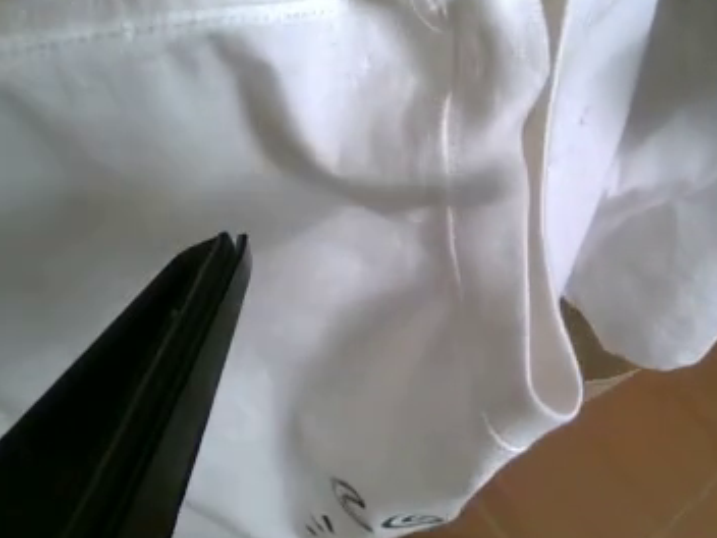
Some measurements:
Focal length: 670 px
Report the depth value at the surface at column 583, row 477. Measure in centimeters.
129.1 cm
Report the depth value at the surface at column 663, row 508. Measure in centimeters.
126.1 cm
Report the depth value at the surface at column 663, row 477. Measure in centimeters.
129.1 cm
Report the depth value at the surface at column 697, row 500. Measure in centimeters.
126.7 cm
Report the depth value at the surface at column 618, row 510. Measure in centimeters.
125.9 cm
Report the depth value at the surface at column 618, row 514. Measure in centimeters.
125.5 cm
